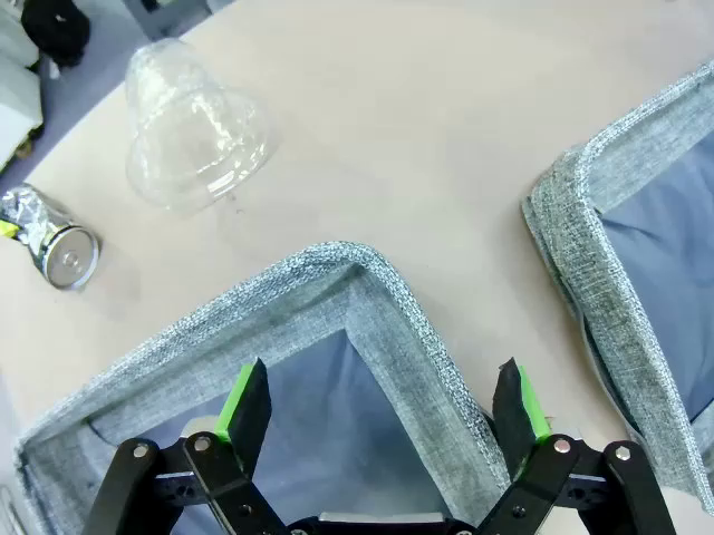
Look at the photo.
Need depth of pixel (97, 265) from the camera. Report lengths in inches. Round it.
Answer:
Somewhere near 11 in.
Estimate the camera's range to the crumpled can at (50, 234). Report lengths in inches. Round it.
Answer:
9 in.
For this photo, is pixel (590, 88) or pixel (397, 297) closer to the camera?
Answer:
Pixel (397, 297) is nearer.
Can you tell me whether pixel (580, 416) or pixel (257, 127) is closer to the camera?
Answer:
Pixel (580, 416) is nearer.
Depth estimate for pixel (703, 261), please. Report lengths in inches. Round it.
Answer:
Somewhere near 8 in.
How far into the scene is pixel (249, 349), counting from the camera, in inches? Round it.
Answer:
Maybe 9 in.
